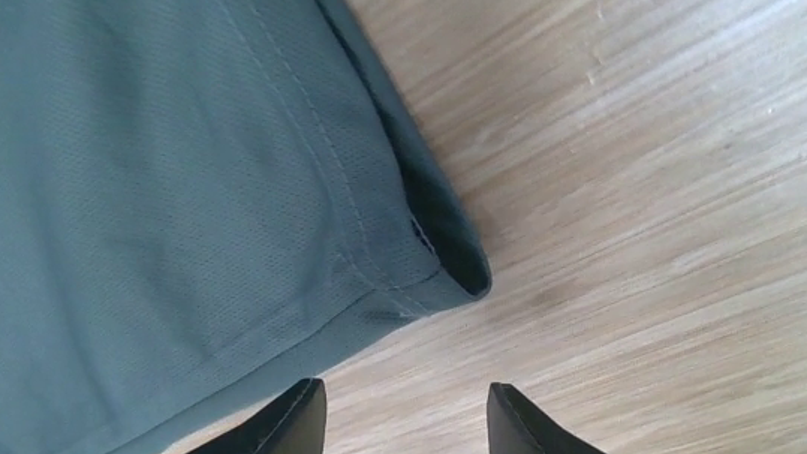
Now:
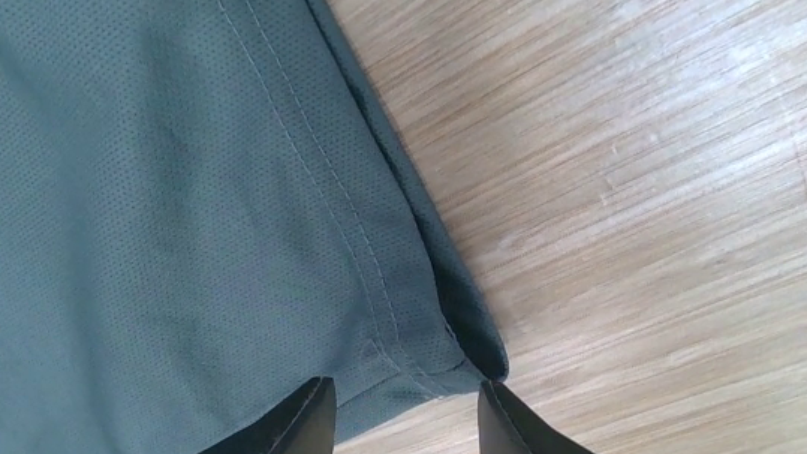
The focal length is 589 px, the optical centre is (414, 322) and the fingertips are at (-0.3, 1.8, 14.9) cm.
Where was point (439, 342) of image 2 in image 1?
[409, 249]
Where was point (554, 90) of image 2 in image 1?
out of view
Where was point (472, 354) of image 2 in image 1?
[451, 267]
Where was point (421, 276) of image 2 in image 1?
[387, 177]
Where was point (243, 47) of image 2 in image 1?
out of view
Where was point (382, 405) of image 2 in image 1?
[360, 328]
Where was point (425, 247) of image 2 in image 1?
[391, 145]
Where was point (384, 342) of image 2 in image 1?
[353, 254]
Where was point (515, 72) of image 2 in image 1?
out of view
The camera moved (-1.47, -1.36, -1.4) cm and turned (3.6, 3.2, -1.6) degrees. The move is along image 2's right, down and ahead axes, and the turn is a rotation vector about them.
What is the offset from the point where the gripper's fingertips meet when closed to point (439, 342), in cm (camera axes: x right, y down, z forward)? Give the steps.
In image 1: (409, 249)
Lens distortion: small
With the camera's turn undone = (409, 249) rotated by (-3.6, -3.2, 1.6) degrees = (378, 286)
Disparity in x = 378 − 439 = -61 px
Pixels from centre = 378 − 414 = -36 px
Depth = (focal length × move right − pixels from centre × move ahead) / disparity = (589 × (-1.47) − (-36) × (-1.4)) / (-61) = (-865.83 − 50.4) / (-61) = -916.23 / (-61) = 15.0 cm
Right of the camera = (x − centre x) × depth / focal length = (439 − 414) × 15.0 / 589 = 0.6 cm
Down from the camera = (y − centre y) × depth / focal length = (342 − 322) × 15.0 / 589 = 0.5 cm
From the fingertips = (right, down, depth) − fingertips = (0.6, 0.5, 15.0) − (-0.3, 1.8, 14.9) = (0.9, -1.3, 0.1) cm
Would the fingertips close on that exact spot? maybe
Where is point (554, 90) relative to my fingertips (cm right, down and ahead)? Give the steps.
In image 1: out of view, so can't triangulate
Depth by eye ≈ 13.5 cm
Right of the camera = (x − centre x) × depth / focal length = (554 − 414) × 13.5 / 589 = 3.2 cm
Down from the camera = (y − centre y) × depth / focal length = (90 − 322) × 13.5 / 589 = -5.3 cm
From the fingertips = (right, down, depth) − fingertips = (3.2, -5.3, 13.5) − (-0.3, 1.8, 14.9) = (3.5, -7.1, -1.4) cm
Would the fingertips close on that exact spot? no
